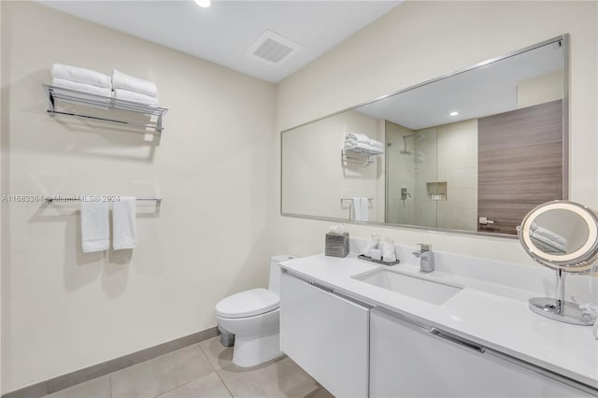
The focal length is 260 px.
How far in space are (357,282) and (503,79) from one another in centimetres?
116

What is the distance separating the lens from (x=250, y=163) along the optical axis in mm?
2480

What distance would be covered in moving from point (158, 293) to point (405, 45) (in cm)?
243

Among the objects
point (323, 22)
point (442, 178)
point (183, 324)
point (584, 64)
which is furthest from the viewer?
point (183, 324)

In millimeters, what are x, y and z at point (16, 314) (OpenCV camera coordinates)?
(-1658, 677, 1517)

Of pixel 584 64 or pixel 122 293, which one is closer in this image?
pixel 584 64

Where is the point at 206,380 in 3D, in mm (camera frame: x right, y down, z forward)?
(-617, 1206, 1715)

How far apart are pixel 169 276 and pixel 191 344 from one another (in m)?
0.61

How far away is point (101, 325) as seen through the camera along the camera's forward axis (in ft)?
5.79

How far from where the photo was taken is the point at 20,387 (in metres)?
1.52

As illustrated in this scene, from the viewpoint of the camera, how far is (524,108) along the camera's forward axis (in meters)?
1.14

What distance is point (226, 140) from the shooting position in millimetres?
2320

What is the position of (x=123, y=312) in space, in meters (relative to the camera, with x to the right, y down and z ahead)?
(-1.25, 0.81, 1.85)

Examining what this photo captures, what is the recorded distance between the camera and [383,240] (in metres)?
1.66

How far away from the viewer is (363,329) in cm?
106

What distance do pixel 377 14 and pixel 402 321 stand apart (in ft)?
5.88

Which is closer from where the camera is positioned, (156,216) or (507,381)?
(507,381)

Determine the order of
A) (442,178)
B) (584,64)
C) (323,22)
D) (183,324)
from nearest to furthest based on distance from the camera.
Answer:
1. (584,64)
2. (442,178)
3. (323,22)
4. (183,324)

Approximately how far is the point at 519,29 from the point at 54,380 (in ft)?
10.3

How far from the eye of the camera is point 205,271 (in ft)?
7.24

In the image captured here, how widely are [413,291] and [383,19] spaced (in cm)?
167

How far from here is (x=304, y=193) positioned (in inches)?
91.4
